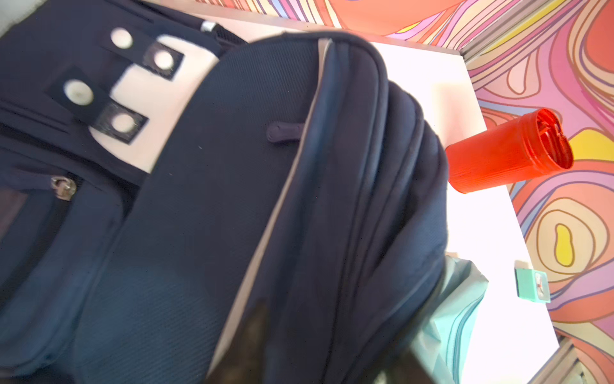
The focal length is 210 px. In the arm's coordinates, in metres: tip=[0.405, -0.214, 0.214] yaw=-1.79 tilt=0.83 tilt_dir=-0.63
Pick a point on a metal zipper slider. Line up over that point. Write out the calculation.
Metal zipper slider: at (65, 187)
Going straight down, the gripper lands at: (242, 273)
Gap right in the image ≈ -0.135 m
Gap up in the image ≈ 0.061 m
Image right, in the arm's axes = (cos(yaw), sin(yaw)) = (cos(-1.79), sin(-1.79)) = (-0.217, -0.976)
Image up, in the arm's axes = (-sin(yaw), cos(yaw)) = (0.976, -0.217)
Move = gap right × image right + gap up × image up = -0.135 × (-0.217, -0.976) + 0.061 × (0.976, -0.217) = (0.089, 0.119) m
Goal = tip + move = (0.405, -0.214) + (0.089, 0.119) = (0.494, -0.095) m
Length of the move = √(0.089² + 0.119²) = 0.149 m
Already lined up (within 0.02 m)? 0.149 ≥ 0.02, so no
